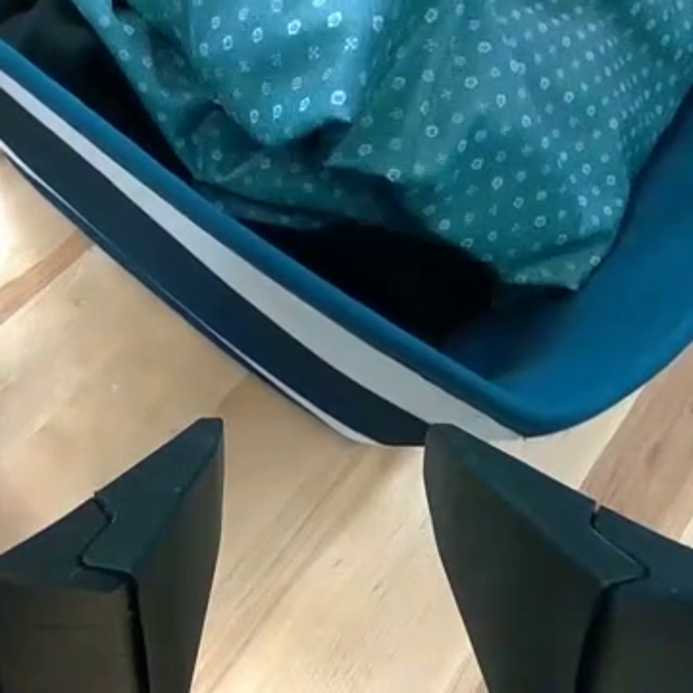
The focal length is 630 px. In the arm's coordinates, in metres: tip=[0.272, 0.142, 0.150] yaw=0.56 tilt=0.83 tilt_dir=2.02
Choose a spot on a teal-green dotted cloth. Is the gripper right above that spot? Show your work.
Teal-green dotted cloth: at (478, 116)
Where the gripper would land: (250, 573)
Offset right in the picture ≈ 0.049 m
Offset up in the picture ≈ 0.105 m
Picture right, in the arm's axes = (cos(yaw), sin(yaw)) = (cos(0.56), sin(0.56)) = (0.847, 0.531)
Picture up, in the arm's axes = (-sin(yaw), cos(yaw)) = (-0.531, 0.847)
Move = offset right × picture right + offset up × picture up = 0.049 × (0.847, 0.531) + 0.105 × (-0.531, 0.847) = (-0.014, 0.115) m
Goal = tip + move = (0.272, 0.142) + (-0.014, 0.115) = (0.258, 0.257) m
Distance to move = √((-0.014)² + 0.115²) = 0.116 m
Lined up (within 0.02 m)? 0.116 ≥ 0.02, so no
